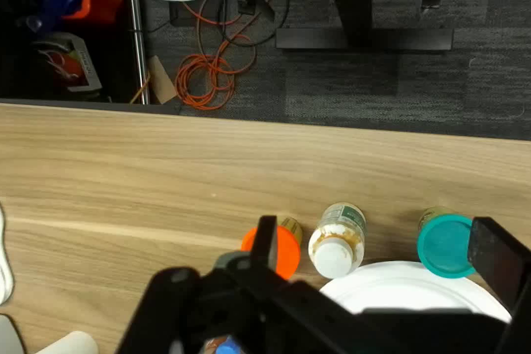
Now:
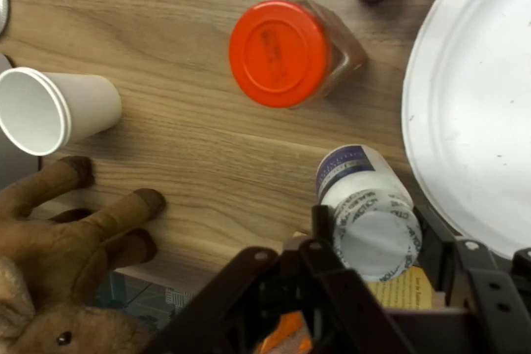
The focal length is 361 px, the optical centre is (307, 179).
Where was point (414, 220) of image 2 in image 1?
moved
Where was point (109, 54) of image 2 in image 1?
[90, 318]
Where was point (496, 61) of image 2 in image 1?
hidden
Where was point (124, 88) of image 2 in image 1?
[100, 340]
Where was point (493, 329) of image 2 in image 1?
on the gripper
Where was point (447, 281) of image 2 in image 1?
on the gripper
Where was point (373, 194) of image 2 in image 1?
out of view
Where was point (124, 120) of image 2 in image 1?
out of view
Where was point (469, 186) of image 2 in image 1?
out of view
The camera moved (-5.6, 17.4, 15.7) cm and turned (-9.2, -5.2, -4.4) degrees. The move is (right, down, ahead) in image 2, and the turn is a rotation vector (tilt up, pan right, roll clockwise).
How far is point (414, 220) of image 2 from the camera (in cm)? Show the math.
Match in image 1: it moved, so can't triangulate
Depth by eye ≈ 14.7 cm
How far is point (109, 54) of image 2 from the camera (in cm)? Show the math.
Match in image 1: (90, 318)
Lens distortion: small
With the camera's turn undone = (90, 318) rotated by (9.2, 5.2, 4.4) degrees = (133, 236)
Parallax in y = 236 − 54 = 182 px
Pixels from centre = 236 − 179 = 57 px
Depth = (focal length × move down − pixels from centre × move ahead) / parallax = (361 × 17.4 − 57 × 15.7) / 182 = (6281.4 − 894.9) / 182 = 5386.5 / 182 = 29.6 cm
